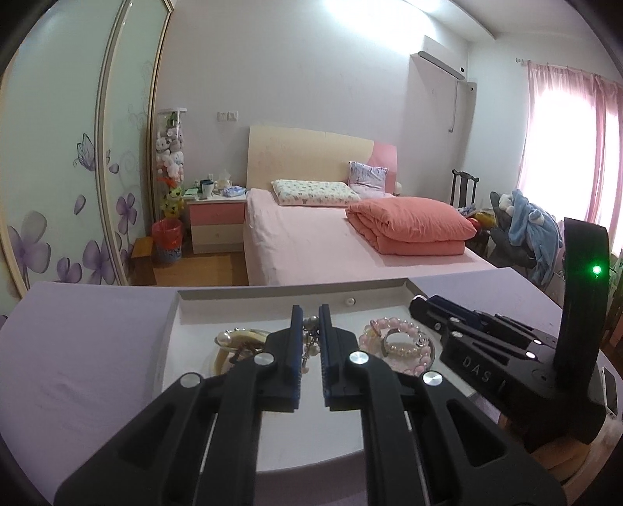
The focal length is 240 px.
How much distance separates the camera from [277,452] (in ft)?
0.460

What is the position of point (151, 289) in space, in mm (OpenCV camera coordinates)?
(-235, 53, 294)

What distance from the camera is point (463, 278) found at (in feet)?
1.451

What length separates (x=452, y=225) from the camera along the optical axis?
122.5cm

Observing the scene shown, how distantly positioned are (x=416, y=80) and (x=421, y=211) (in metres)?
1.951

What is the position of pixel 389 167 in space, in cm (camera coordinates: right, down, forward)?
(82.2, -89.3, 227.5)

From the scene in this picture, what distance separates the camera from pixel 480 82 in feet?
6.233

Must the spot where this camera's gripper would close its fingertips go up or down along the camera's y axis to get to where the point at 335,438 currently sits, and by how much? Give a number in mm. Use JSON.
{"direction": "down", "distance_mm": 121}

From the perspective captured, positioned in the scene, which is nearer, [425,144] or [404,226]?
[404,226]

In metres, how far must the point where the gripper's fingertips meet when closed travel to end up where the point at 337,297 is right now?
0.197

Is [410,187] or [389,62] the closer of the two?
[389,62]

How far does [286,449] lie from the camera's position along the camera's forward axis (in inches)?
5.68

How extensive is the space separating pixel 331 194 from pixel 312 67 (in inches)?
49.57

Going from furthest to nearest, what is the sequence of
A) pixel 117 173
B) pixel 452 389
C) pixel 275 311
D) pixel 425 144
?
pixel 425 144
pixel 117 173
pixel 275 311
pixel 452 389

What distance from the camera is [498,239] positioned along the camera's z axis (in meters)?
1.623

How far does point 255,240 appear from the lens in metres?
1.284

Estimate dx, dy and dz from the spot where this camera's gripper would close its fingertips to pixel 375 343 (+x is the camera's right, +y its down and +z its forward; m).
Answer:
(0.075, 0.068, 0.123)

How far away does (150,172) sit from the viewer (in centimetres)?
163.8

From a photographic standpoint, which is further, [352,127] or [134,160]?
[352,127]

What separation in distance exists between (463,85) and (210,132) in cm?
320.1

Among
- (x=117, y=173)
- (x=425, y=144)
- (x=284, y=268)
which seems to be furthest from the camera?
(x=425, y=144)

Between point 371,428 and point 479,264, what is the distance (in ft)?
5.270

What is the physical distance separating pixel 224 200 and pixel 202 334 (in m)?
1.647

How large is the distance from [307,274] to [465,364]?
0.892 meters

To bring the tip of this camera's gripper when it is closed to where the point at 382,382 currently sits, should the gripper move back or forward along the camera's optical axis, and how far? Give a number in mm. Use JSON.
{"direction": "back", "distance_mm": 64}

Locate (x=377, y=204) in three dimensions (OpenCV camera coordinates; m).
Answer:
(0.384, -0.285, 1.319)

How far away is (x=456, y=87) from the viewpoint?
2.108 meters
